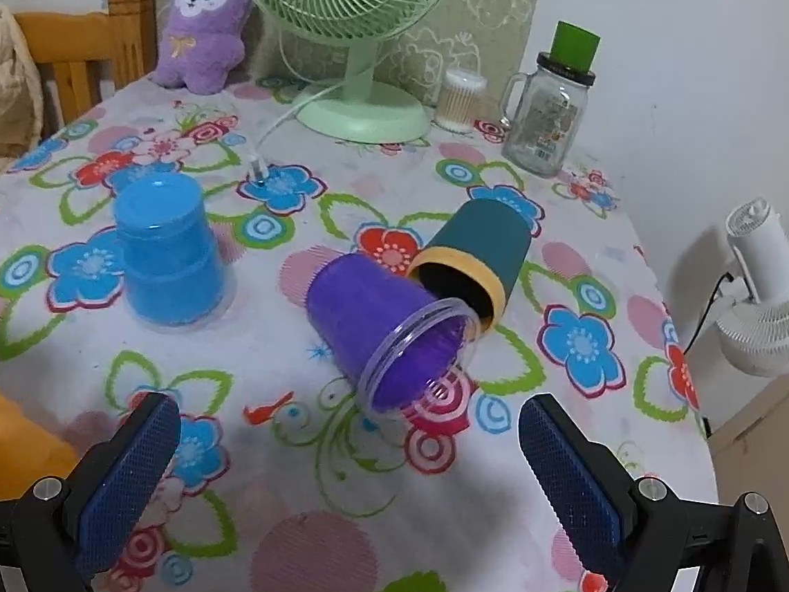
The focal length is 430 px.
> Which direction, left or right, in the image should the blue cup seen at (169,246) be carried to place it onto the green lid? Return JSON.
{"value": "right"}
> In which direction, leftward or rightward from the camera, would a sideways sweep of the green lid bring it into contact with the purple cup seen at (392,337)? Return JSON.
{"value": "leftward"}
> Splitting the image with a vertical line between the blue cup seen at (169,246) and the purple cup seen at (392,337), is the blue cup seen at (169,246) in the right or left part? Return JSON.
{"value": "left"}
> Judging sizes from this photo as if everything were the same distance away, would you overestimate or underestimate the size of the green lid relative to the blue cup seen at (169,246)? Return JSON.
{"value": "underestimate"}
